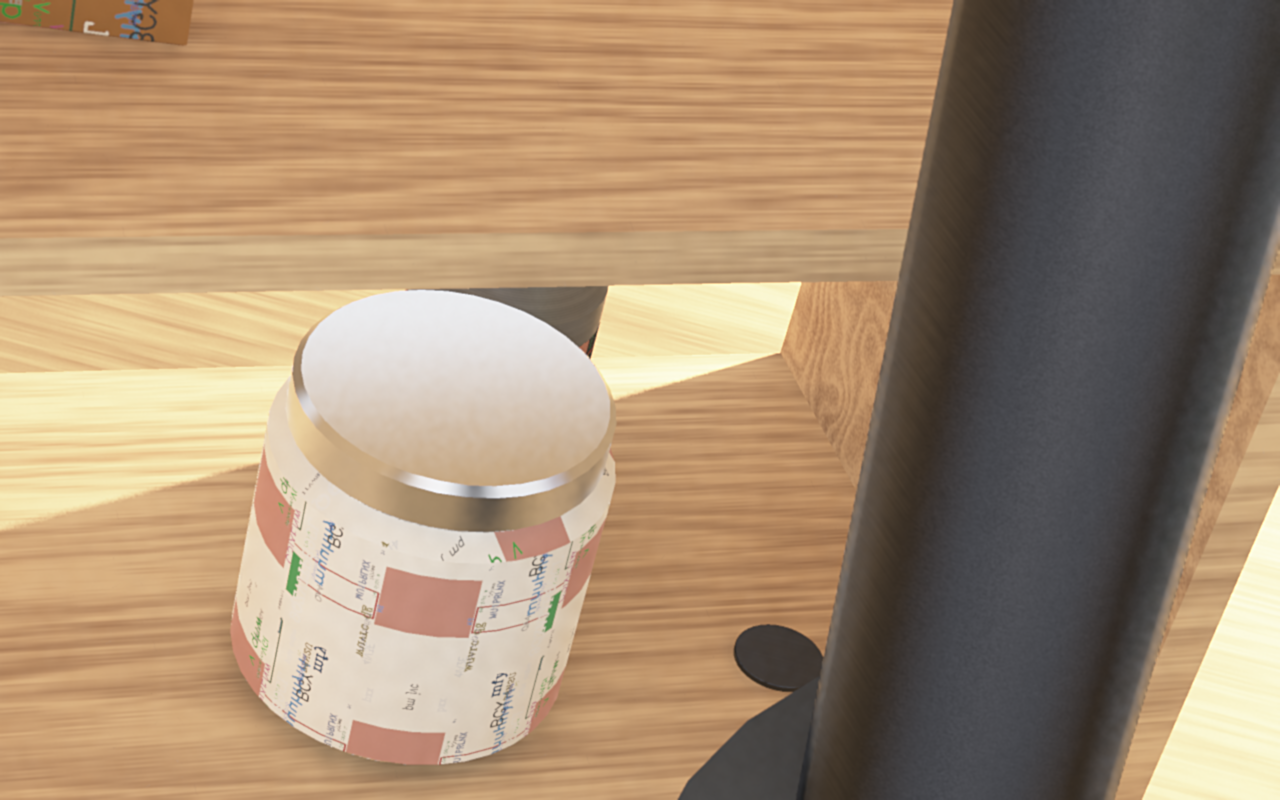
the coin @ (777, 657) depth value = 0.87 meters
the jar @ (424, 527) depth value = 0.76 meters
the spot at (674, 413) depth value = 0.95 meters
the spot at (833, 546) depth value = 0.92 meters
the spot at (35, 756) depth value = 0.78 meters
